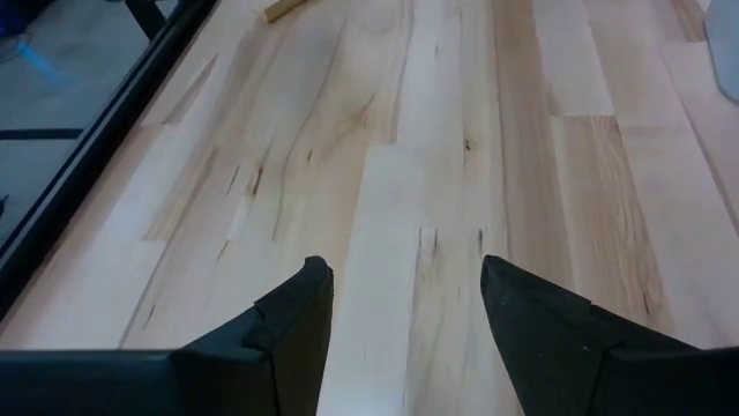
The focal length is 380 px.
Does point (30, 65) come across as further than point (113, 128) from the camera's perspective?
Yes

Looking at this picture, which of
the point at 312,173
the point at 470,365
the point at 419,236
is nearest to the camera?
the point at 470,365

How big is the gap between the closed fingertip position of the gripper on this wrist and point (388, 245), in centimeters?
12.5

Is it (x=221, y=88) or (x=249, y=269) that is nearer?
(x=249, y=269)

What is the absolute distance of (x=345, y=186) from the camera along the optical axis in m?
0.27

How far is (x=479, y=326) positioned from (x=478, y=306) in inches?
0.42

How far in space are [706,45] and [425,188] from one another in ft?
0.82

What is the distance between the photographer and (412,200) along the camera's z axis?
0.25 metres

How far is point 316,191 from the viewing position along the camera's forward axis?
267 mm

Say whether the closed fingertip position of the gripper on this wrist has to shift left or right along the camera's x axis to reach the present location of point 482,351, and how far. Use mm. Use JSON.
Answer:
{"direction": "right", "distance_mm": 46}

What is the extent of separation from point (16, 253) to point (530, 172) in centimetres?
36.0

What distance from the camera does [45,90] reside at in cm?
201.5

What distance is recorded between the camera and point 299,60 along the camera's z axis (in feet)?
1.18

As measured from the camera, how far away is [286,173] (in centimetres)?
28.1

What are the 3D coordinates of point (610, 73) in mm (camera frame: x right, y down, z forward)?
(183, -107, 286)

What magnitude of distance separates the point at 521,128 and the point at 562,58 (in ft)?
0.29

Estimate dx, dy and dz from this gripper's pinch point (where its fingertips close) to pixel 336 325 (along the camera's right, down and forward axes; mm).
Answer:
(-31, 45, 102)

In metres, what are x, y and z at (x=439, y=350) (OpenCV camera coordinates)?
(0.035, 0.073, 0.195)

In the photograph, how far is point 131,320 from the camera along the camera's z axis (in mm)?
233

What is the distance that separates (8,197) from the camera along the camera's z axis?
156.8 centimetres

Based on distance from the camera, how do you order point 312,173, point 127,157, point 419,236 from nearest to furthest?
point 419,236, point 312,173, point 127,157

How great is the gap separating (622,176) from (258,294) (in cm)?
24.1

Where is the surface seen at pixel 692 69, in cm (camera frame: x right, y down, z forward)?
(23.7, -10.5, 27.5)

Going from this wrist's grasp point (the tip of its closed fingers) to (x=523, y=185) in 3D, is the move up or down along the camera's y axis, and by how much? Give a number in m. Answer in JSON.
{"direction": "up", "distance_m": 0.036}

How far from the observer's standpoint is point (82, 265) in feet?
0.86

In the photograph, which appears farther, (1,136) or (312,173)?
(1,136)

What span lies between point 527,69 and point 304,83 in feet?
0.63
